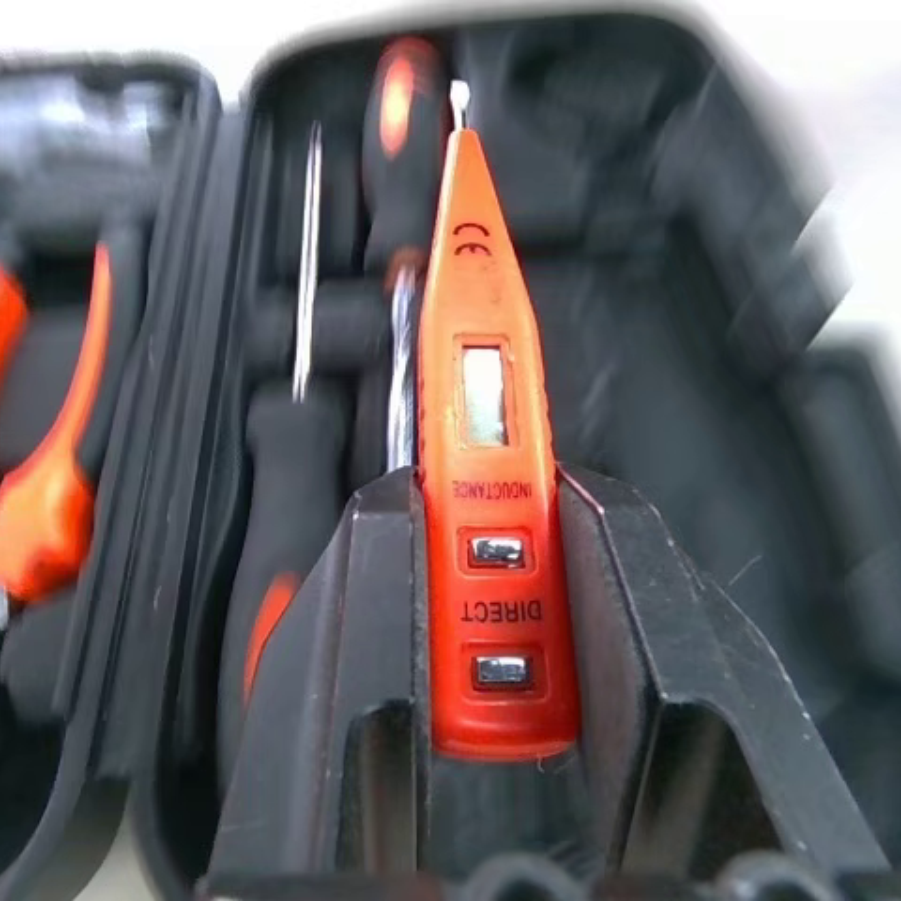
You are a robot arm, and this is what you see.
width of the slim tester screwdriver at (481, 430)?
0.016m
Would a 0.036m slot accommodate the orange tester screwdriver at (485, 470) widthwise? Return a boolean.
true
What is the distance between the camera and the slim tester screwdriver at (481, 430)?
0.092m
If I'm looking through this camera, how far away is the orange tester screwdriver at (485, 470)?
0.089m
